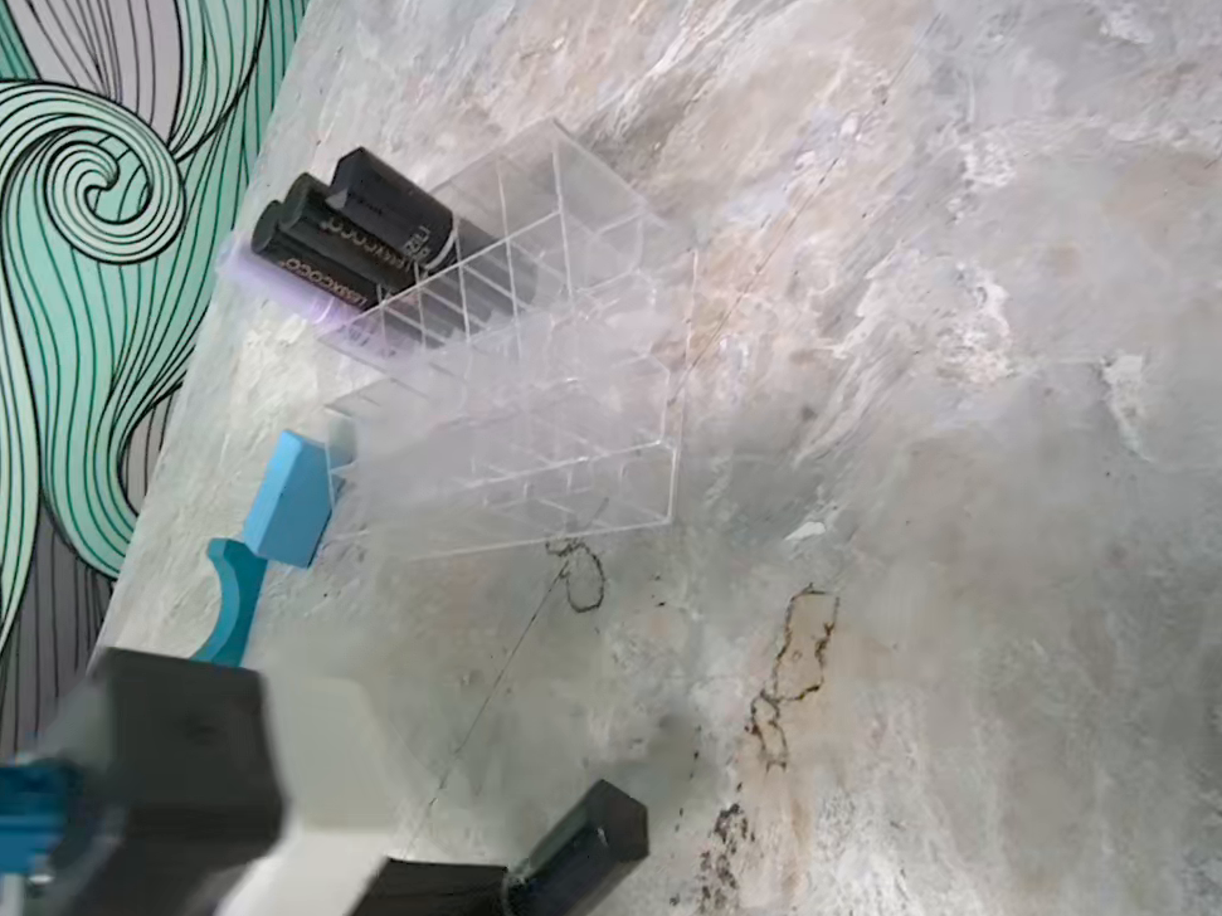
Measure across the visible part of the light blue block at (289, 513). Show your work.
Real size ≈ 5.6 cm
Edge pixels: (271, 560), (318, 444)
Size in the image = √((318 − 271)² + (560 − 444)²) = 125 px
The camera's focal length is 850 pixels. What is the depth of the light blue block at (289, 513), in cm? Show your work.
Distance = focal length × real size ÷ size in the image = 850 × 5.6 ÷ 125 = 38.1 cm
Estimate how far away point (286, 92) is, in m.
0.67
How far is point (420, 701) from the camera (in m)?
0.32
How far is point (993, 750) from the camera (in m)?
0.18
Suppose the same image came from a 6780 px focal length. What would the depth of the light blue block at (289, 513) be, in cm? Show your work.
Distance = focal length × real size ÷ size in the image = 6780 × 5.6 ÷ 125 = 303.7 cm
